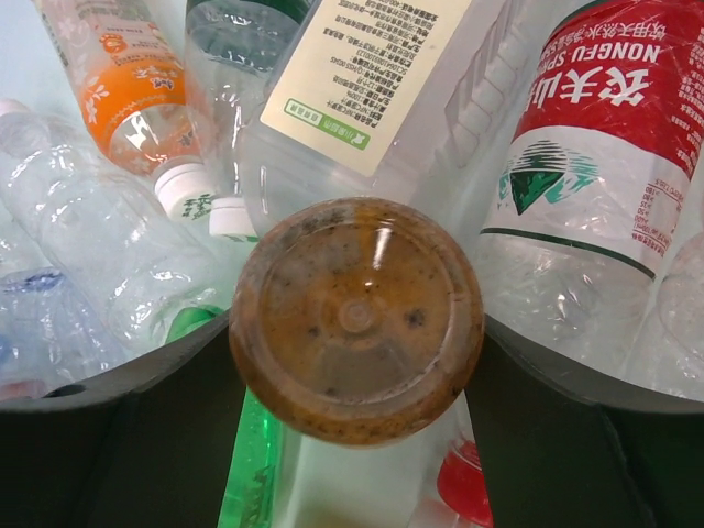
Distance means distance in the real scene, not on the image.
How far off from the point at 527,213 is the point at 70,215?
23.1 centimetres

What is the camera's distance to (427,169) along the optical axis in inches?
6.07

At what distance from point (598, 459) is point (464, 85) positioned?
129 mm

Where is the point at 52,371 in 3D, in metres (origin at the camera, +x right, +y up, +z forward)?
(-0.168, -0.058, 0.235)

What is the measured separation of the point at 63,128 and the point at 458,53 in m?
0.24

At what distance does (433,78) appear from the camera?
0.14 meters

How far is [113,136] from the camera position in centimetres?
21.6

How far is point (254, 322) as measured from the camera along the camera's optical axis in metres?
0.10

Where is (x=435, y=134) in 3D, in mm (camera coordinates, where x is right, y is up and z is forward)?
(27, 46, 151)

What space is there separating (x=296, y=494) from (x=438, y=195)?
6.54 inches

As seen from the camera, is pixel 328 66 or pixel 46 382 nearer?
pixel 328 66

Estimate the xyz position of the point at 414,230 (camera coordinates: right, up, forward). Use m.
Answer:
(0.014, 0.009, 0.104)

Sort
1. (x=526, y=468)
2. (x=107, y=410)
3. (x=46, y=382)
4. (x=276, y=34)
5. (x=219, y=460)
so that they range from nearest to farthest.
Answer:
(x=107, y=410) < (x=526, y=468) < (x=219, y=460) < (x=276, y=34) < (x=46, y=382)

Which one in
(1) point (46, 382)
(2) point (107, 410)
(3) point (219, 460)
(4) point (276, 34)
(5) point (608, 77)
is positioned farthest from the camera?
(1) point (46, 382)

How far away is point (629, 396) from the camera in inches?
2.88

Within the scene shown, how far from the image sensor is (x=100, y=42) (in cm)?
22.1

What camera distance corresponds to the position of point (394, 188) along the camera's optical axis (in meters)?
0.15

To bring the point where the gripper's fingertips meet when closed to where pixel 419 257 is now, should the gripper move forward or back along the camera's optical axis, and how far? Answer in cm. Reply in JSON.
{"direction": "back", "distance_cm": 4.7}

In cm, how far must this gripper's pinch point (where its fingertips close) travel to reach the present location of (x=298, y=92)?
8.2

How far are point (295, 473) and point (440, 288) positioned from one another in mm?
166

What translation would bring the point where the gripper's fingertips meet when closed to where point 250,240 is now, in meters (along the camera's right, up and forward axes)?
(-0.051, 0.030, 0.062)

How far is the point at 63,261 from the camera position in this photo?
0.23m

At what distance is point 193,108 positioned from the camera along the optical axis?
0.724 ft

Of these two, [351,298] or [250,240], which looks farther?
[250,240]

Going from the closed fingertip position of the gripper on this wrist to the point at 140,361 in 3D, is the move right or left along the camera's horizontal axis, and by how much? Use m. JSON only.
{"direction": "left", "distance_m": 0.048}

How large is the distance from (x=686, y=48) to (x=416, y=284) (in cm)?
12.1
